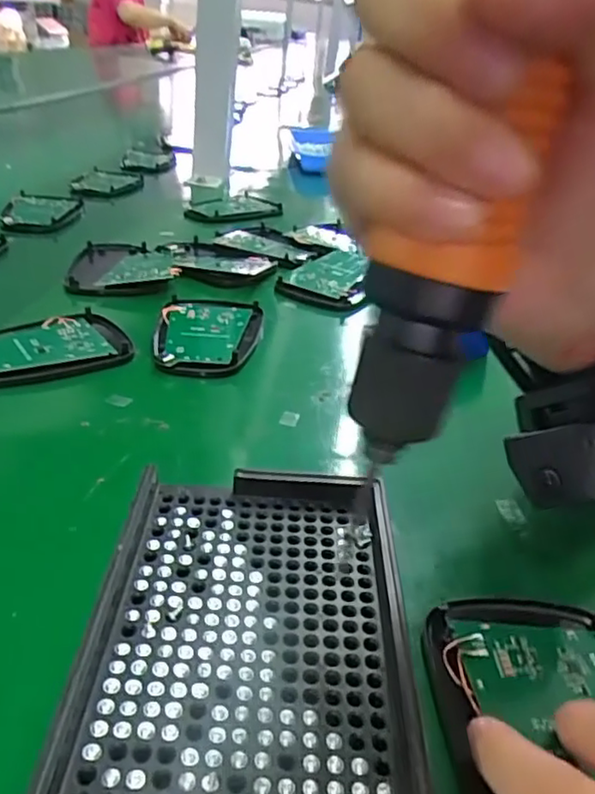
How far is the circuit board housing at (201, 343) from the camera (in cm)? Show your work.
Endpoints: (153, 337), (260, 337)
Actual span ≈ 6.6 cm
Apparent span = 260 - 153 = 107 px
Focal length ≈ 640 px
Distance from the camera = focal length × actual span / apparent span = 640 × 6.6 / 107 = 39.5 cm
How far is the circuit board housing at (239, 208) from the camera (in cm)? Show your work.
Endpoints: (184, 214), (281, 203)
Actual span ≈ 9.5 cm
Apparent span = √((281 - 184)² + (214 - 203)²) = 98 px
Distance from the camera = focal length × actual span / apparent span = 640 × 9.5 / 98 = 62.0 cm
